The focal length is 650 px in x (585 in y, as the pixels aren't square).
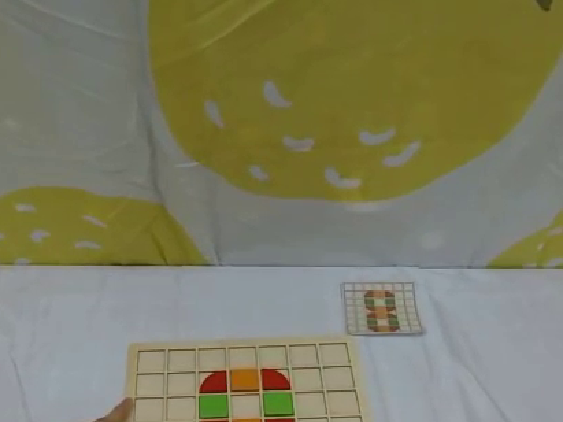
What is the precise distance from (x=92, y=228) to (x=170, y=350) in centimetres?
16.2

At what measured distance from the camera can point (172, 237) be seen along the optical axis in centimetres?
68.9

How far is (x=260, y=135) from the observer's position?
587mm

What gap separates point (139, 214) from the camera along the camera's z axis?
0.658 metres

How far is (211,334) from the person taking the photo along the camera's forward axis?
63.1cm

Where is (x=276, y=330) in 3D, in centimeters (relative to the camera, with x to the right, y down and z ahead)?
(-0.4, 13.2, 63.9)

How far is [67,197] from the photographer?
2.064ft

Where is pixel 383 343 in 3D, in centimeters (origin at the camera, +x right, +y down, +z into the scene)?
(10.1, 14.5, 64.0)

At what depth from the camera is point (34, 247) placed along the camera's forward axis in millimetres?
683

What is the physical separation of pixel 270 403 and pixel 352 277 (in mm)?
197

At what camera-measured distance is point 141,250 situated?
690mm

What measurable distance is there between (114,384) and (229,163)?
25.4cm

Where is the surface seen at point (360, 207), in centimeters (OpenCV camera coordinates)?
(7.7, -0.3, 66.4)

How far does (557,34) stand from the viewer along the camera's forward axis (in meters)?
0.549

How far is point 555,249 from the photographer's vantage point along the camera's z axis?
2.374 feet

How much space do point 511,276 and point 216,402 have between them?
356 mm
